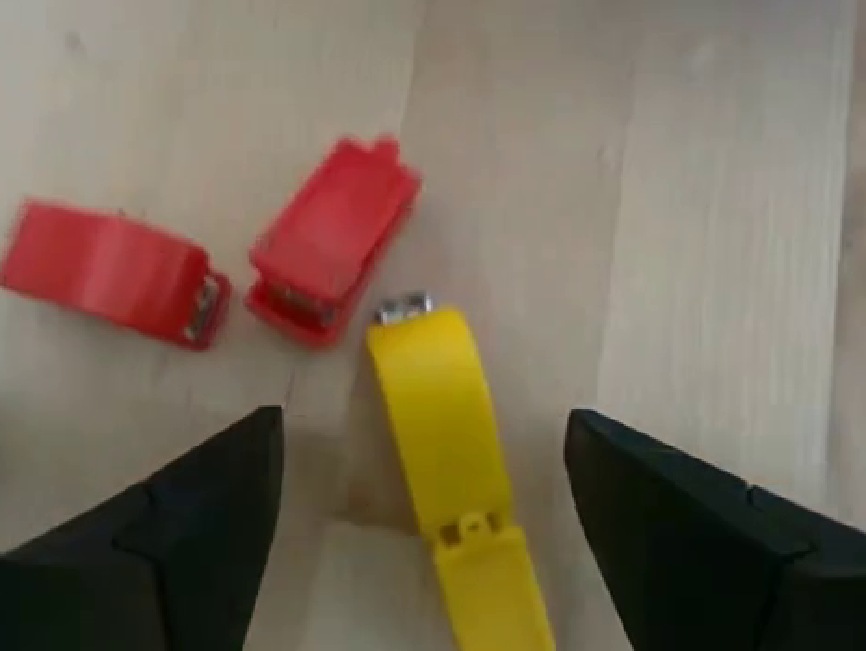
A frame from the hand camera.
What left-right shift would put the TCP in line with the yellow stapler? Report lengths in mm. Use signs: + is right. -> 3
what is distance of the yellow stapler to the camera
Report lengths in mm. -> 101
